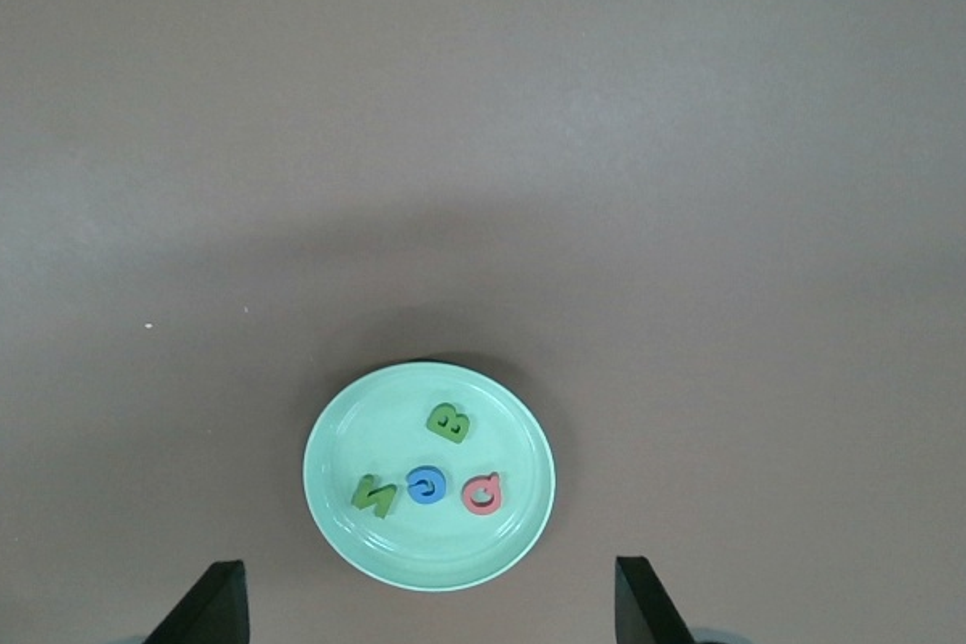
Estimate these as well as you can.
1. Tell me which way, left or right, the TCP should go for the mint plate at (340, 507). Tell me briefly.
Going by the photo, left.
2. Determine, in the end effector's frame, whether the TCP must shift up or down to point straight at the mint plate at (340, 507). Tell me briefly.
The gripper should go down.
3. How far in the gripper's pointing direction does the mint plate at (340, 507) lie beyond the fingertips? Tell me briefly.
0.340 m along the approach axis.
